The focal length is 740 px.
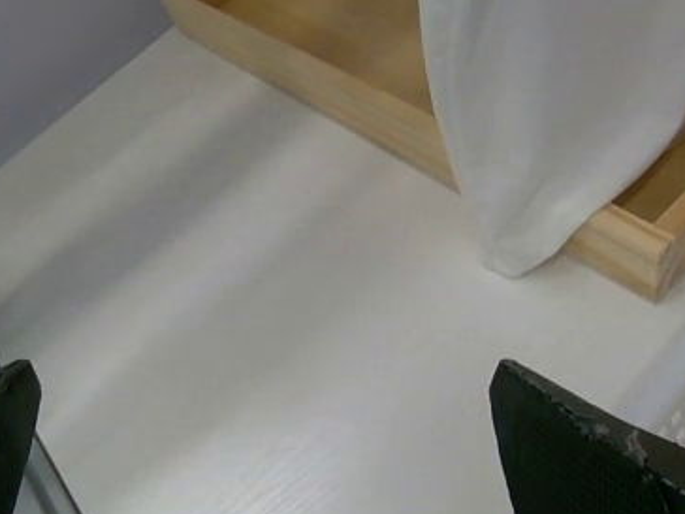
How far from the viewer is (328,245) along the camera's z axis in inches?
21.88

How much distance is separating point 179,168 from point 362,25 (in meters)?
0.216

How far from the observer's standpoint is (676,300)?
451 mm

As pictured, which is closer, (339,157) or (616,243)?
(616,243)

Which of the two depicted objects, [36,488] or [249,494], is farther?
[36,488]

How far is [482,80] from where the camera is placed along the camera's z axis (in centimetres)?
38.2

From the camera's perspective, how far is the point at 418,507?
1.386ft

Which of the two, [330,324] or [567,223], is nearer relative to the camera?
[567,223]

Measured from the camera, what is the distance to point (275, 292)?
546 mm

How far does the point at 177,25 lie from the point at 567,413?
0.751 metres

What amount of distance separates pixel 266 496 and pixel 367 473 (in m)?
0.066

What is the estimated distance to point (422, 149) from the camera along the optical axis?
1.785 feet

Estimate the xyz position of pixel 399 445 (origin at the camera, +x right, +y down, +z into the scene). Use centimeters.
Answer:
(3.4, 11.4, 44.7)

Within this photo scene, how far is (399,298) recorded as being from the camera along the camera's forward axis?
510 millimetres

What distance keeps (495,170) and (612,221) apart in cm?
7.3

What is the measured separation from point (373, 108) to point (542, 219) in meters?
0.171

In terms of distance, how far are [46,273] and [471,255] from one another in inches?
14.60

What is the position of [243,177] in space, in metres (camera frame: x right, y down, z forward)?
(-0.085, -0.067, 0.628)

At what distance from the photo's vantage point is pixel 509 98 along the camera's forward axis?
1.280 feet

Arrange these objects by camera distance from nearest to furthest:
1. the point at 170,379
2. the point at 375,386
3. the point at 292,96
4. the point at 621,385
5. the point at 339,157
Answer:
the point at 621,385
the point at 375,386
the point at 170,379
the point at 339,157
the point at 292,96

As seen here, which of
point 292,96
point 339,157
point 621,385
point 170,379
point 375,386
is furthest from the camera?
point 292,96

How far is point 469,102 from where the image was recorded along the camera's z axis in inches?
15.49

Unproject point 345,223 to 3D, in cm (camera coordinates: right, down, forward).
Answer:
(0.1, -2.5, 56.4)
